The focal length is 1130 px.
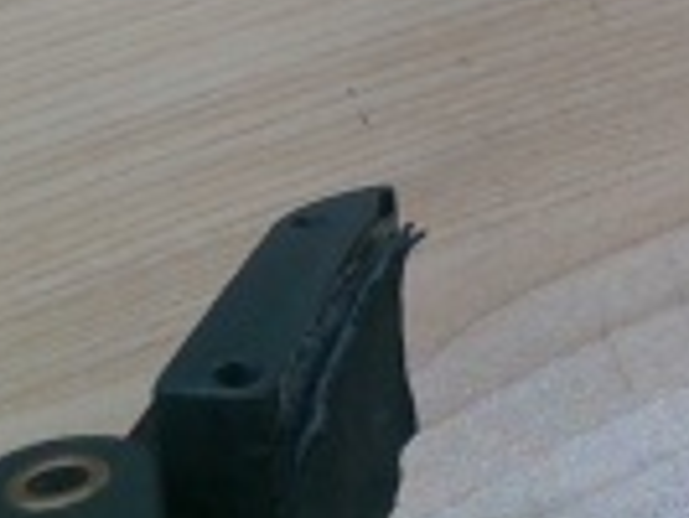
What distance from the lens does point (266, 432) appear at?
73mm

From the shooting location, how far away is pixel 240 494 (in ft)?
0.246

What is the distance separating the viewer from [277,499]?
2.93 inches

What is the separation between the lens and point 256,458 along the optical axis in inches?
2.90
